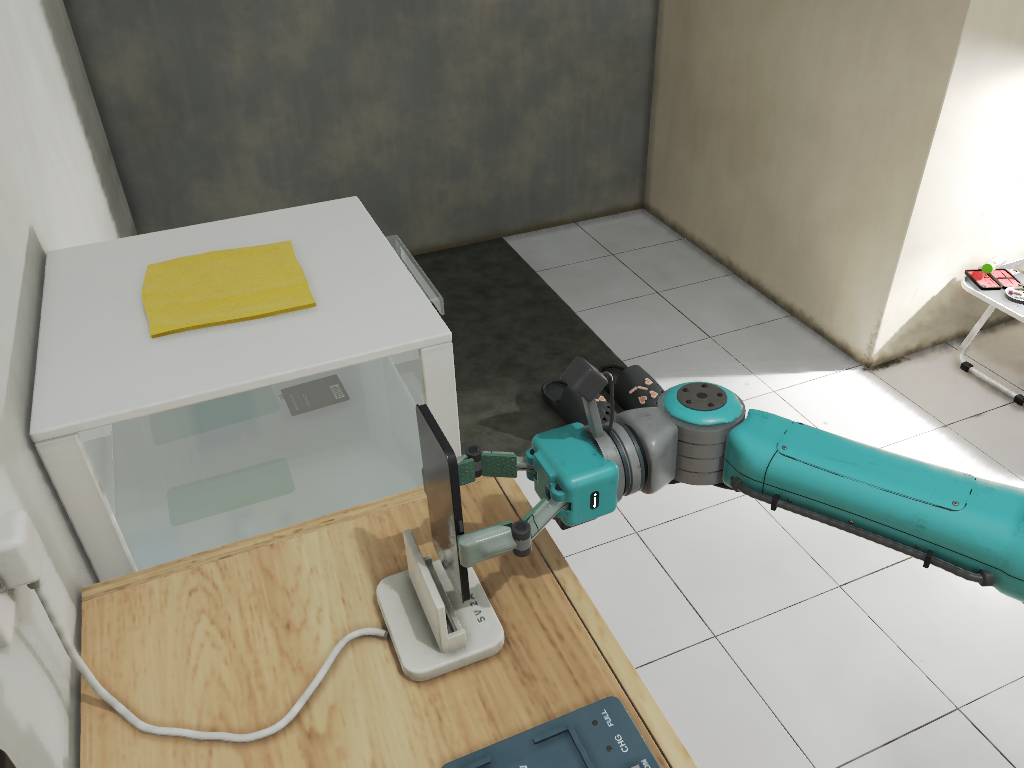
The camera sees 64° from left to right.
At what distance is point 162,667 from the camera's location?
673 mm

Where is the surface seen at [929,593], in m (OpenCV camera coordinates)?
(0.840, 0.421, 1.635)

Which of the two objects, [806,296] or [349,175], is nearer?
[806,296]

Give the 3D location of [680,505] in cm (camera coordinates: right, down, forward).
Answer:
(38.4, 27.7, 185.4)

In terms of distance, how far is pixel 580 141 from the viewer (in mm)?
2924

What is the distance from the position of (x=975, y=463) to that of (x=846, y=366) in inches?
17.65

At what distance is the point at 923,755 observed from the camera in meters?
1.362

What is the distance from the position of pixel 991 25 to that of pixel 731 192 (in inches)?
37.07

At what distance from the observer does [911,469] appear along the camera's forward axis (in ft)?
2.023

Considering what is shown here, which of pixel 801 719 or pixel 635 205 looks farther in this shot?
pixel 635 205

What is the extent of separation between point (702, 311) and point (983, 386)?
0.797 meters

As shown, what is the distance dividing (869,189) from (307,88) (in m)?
1.631

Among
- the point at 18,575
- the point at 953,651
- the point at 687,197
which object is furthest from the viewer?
the point at 687,197

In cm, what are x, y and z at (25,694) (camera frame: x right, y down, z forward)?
(-32.4, 20.6, 54.1)

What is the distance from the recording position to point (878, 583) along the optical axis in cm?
165.8

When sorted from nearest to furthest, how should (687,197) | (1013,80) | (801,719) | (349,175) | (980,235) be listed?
(801,719), (1013,80), (980,235), (349,175), (687,197)

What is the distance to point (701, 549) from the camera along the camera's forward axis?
1.744 m

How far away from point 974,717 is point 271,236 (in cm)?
140.2

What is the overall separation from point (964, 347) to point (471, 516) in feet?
6.393

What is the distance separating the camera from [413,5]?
245.2 centimetres

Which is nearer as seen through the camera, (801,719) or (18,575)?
(18,575)

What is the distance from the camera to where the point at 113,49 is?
2208mm

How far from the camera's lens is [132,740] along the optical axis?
0.621m
